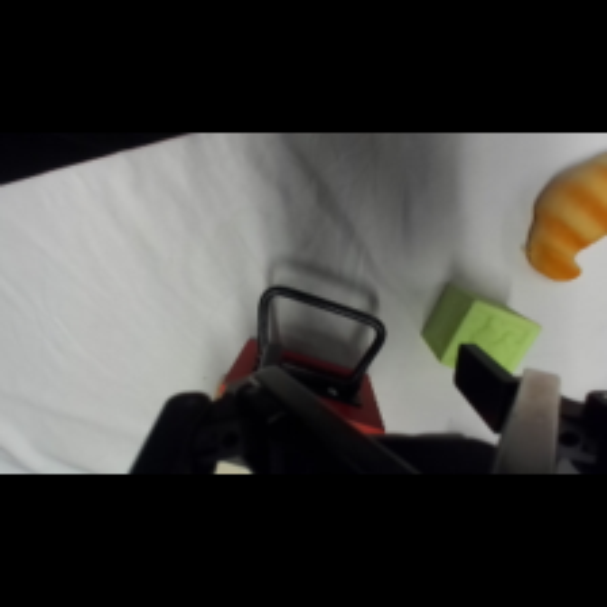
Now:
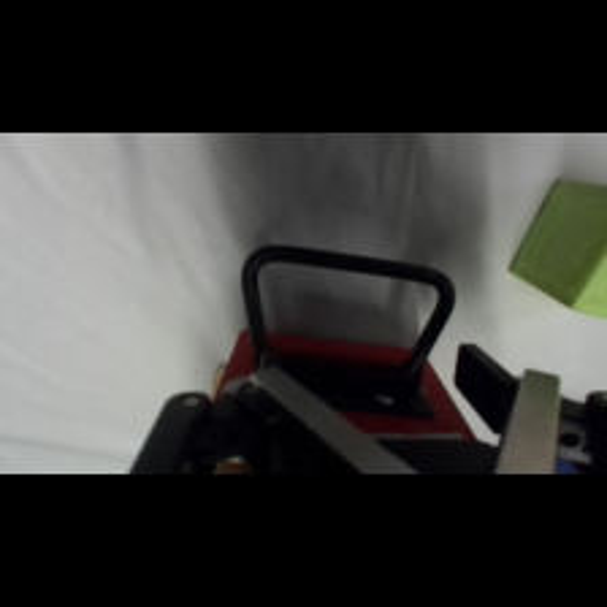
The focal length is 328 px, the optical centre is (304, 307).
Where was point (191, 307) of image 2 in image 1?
[209, 332]
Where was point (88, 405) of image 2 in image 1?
[122, 393]
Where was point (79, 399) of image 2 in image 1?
[117, 388]
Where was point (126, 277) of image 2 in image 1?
[170, 307]
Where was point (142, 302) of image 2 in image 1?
[177, 324]
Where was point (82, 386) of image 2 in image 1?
[122, 378]
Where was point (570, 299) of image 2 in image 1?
[441, 356]
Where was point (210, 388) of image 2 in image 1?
[212, 391]
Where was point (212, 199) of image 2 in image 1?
[235, 266]
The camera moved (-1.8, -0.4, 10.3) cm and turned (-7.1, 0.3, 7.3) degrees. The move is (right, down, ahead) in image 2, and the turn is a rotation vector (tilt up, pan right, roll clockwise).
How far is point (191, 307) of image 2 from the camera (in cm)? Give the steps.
Match in image 1: (209, 332)
Lens distortion: small
With the camera's turn undone = (209, 332) rotated by (7.1, -0.3, -7.3) degrees = (209, 303)
Parallax in x = 209 − 191 = 18 px
Pixels from centre = 209 − 304 = -95 px
Depth = (focal length × move right − pixels from centre × move ahead) ÷ parallax = (328 × (-1.8) − (-95) × 10.3) ÷ 18 = (-590.4 − (-978.5)) ÷ 18 = 388.1 ÷ 18 = 21.6 cm
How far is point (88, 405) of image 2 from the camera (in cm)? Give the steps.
Match in image 1: (122, 393)
Lens distortion: small
With the camera's turn undone = (122, 393) rotated by (7.1, -0.3, -7.3) degrees = (135, 373)
Parallax in x = 135 − 88 = 47 px
Pixels from centre = 135 − 304 = -169 px
Depth = (focal length × move right − pixels from centre × move ahead) ÷ parallax = (328 × (-1.8) − (-169) × 10.3) ÷ 47 = (-590.4 − (-1740.7)) ÷ 47 = 1150.3 ÷ 47 = 24.5 cm
